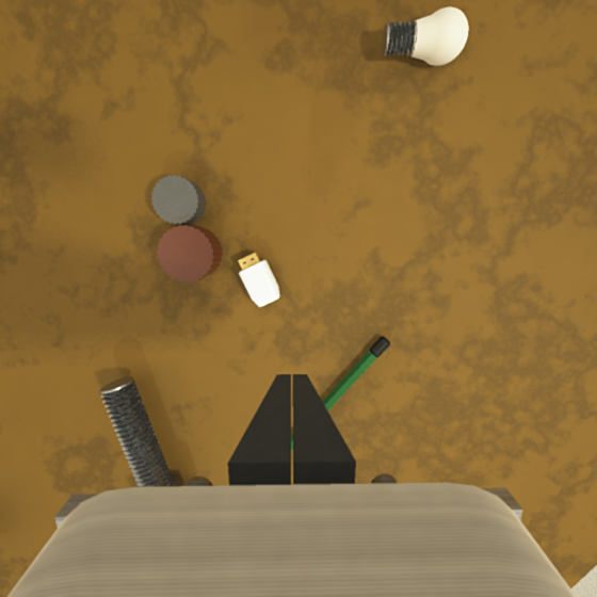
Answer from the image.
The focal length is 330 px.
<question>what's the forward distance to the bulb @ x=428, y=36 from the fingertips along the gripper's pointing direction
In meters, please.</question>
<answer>0.06 m</answer>
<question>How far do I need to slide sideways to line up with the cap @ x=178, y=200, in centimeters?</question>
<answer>6 cm to the left</answer>
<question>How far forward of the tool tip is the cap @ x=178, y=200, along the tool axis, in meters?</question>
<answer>0.07 m</answer>
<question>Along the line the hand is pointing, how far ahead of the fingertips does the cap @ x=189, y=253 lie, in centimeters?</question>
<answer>6 cm</answer>
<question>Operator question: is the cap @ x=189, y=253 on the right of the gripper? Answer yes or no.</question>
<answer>No</answer>
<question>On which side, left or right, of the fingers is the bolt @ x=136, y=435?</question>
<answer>Left</answer>
